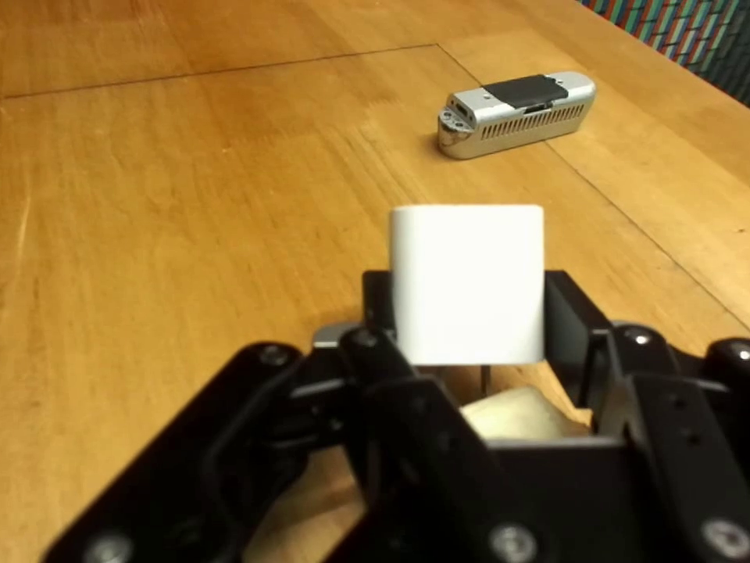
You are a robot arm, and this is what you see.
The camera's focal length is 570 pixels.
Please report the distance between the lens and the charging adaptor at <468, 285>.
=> Along the camera's viewing axis, the charging adaptor at <468, 285> is 15.0 cm out.
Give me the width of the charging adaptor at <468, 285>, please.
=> The charging adaptor at <468, 285> measures 4.0 cm across.
